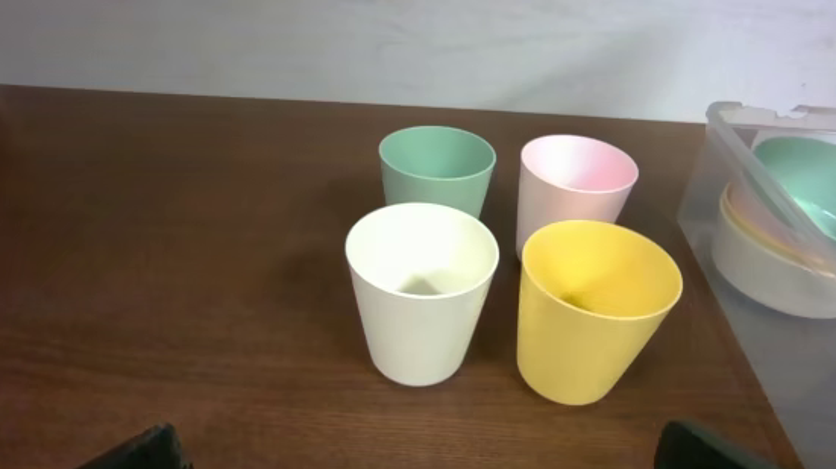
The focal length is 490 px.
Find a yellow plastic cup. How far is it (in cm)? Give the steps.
Pixel: (601, 278)
Edges: (524, 379), (631, 231)
Size in pixels = sqrt((631 - 524)^2 + (379 - 231)^2) = 183 px
Real size ≈ 10.2 cm
Depth = focal length * real size / size in pixels = 490 * 10.2 / 183 = 27.3 cm
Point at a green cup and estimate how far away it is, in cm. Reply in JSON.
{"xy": [436, 158], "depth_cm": 36.6}
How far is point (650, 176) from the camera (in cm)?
48.9
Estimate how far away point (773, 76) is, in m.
0.55
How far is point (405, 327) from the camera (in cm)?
24.3
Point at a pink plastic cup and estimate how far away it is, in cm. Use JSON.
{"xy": [578, 173], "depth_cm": 36.0}
